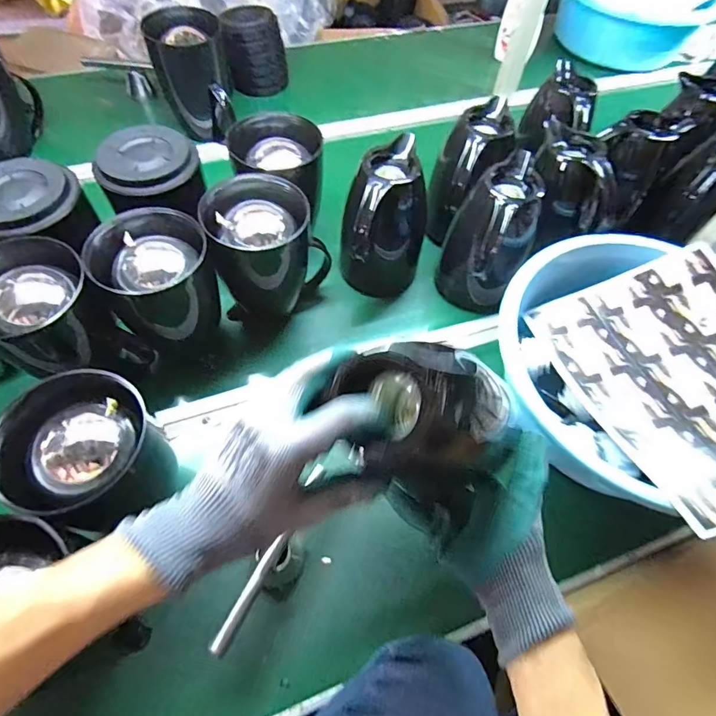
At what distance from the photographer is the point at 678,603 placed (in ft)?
1.649

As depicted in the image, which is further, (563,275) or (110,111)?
(110,111)

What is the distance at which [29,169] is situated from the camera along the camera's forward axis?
0.522m

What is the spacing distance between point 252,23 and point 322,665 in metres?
1.113

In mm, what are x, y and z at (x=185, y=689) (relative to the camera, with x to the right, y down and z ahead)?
(-176, 337, 446)

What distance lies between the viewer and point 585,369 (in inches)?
22.41

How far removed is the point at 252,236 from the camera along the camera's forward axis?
558mm

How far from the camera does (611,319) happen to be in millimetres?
604

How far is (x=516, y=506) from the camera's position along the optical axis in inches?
14.02

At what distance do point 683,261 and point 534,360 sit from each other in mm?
253

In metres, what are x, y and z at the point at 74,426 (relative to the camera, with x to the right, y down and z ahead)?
(-0.256, 0.062, 0.399)

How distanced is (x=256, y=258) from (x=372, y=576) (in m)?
0.405

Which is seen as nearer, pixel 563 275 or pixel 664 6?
pixel 563 275

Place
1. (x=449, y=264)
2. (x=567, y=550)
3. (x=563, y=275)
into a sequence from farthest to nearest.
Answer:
(x=449, y=264) > (x=563, y=275) > (x=567, y=550)

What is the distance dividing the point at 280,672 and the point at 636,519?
0.446 metres

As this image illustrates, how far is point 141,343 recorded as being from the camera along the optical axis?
0.574m

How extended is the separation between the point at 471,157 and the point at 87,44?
1256 millimetres

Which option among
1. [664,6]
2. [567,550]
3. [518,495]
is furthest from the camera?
[664,6]

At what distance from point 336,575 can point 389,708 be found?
6.22 inches

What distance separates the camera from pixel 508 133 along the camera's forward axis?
2.089ft

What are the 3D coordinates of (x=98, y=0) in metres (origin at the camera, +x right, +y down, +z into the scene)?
(-0.790, -1.091, 1.355)

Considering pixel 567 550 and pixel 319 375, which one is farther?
pixel 567 550

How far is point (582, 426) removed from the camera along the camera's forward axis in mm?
560
